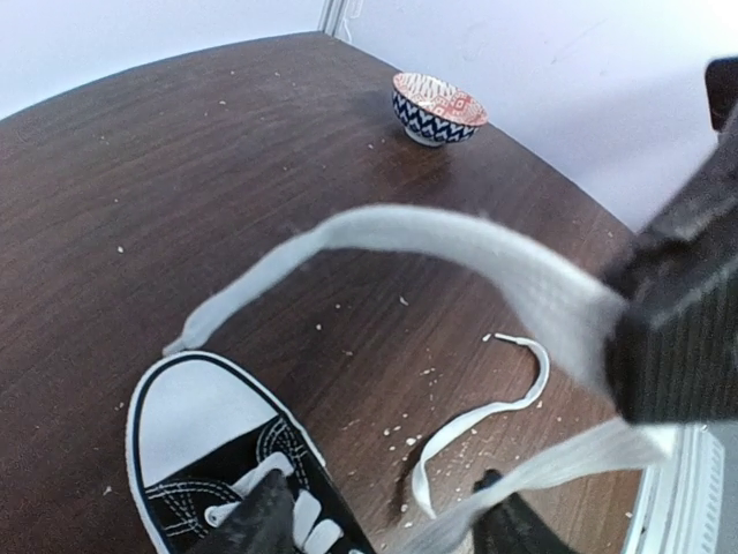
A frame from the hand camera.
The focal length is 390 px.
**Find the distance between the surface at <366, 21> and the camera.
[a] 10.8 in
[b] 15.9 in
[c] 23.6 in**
[c] 23.6 in

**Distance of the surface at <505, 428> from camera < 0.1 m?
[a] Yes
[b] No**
[b] No

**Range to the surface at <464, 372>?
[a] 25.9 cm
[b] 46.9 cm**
[a] 25.9 cm

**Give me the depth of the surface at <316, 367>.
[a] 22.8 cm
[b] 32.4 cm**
[a] 22.8 cm

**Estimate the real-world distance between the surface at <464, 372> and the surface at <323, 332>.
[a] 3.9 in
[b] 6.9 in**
[a] 3.9 in

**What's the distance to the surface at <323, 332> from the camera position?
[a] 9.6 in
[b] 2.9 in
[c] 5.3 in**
[a] 9.6 in

